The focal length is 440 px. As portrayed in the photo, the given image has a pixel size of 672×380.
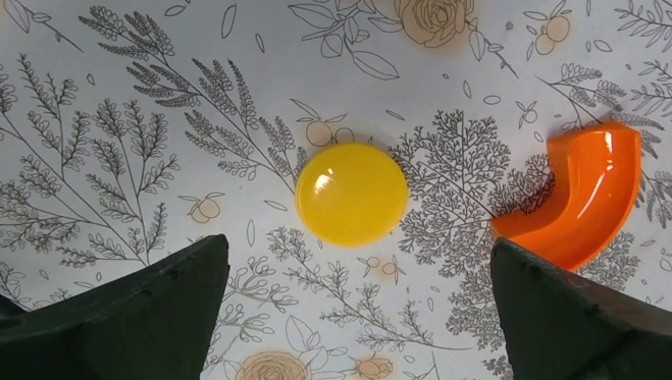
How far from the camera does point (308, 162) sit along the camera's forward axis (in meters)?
0.19

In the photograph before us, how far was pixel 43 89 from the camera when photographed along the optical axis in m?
0.18

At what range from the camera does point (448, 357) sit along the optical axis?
0.800 ft

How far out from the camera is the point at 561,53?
0.18 metres

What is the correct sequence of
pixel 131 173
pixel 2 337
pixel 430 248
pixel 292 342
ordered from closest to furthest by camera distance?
pixel 2 337 < pixel 131 173 < pixel 430 248 < pixel 292 342

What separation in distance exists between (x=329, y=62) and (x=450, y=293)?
132mm

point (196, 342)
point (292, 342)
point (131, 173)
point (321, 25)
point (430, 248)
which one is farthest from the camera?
point (292, 342)

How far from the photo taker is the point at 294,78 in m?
0.18

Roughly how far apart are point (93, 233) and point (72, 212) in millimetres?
13

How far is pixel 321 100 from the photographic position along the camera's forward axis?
0.18m

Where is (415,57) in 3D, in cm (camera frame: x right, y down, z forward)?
(3.2, -5.3, 17.5)

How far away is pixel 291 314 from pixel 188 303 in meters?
0.12

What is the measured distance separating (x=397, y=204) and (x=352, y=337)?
0.09 m

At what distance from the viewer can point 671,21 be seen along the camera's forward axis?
17.2 cm

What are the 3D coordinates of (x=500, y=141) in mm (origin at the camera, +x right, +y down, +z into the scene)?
(73, -22, 191)

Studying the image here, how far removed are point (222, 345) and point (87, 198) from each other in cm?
9.9

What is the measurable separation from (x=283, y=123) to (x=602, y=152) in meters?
0.14

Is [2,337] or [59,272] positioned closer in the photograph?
[2,337]

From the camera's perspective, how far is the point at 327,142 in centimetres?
18.9

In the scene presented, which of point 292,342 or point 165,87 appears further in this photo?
point 292,342

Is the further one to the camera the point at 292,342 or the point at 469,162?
the point at 292,342

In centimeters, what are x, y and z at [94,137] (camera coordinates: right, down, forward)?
(-9.8, -2.2, 18.4)

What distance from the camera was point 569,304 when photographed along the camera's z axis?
0.09 metres
